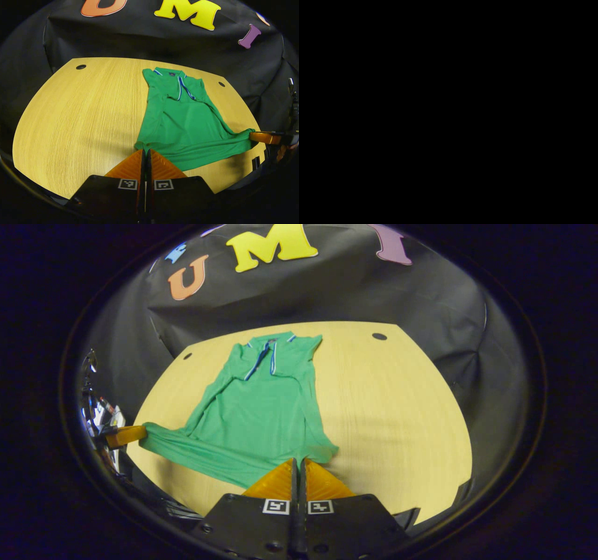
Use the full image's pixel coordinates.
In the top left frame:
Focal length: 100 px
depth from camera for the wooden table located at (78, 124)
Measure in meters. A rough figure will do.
0.21
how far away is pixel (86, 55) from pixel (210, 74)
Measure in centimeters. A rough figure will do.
88
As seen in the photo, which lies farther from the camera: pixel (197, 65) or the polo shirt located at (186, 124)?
pixel (197, 65)
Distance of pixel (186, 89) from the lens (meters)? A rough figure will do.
0.37
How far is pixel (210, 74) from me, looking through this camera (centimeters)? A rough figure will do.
61
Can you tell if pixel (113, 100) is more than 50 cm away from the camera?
nope
